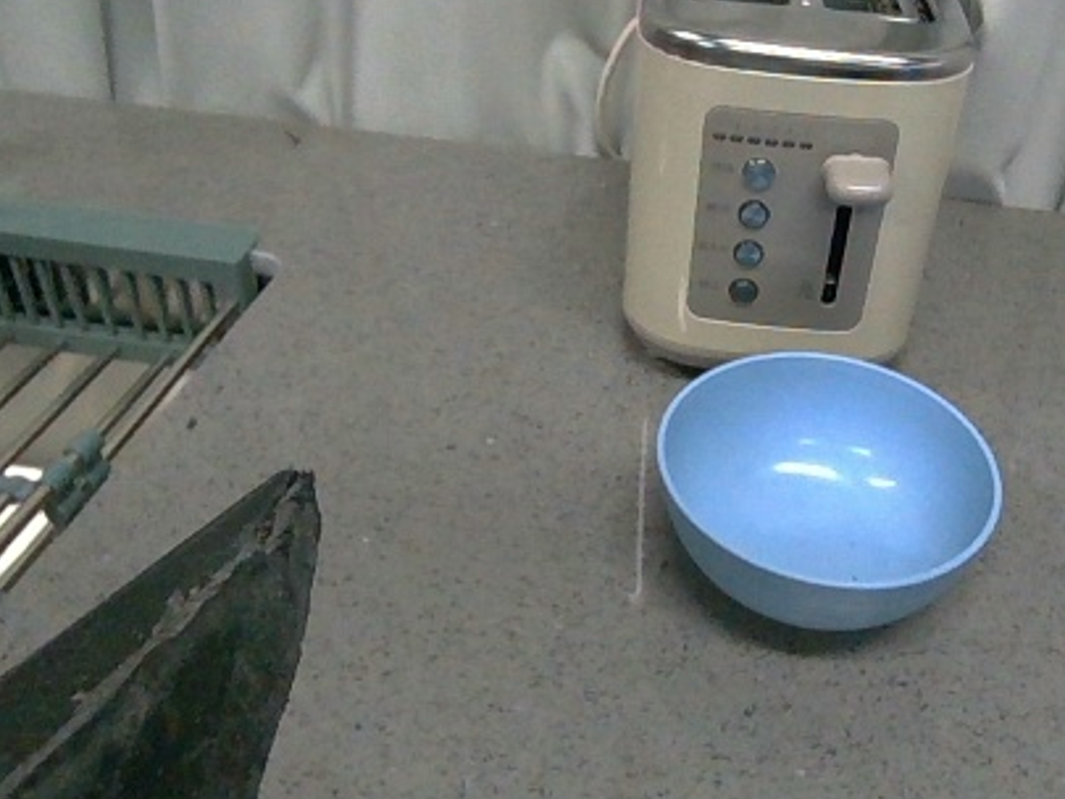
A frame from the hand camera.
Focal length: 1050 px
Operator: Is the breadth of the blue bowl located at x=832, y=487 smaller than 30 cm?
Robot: Yes
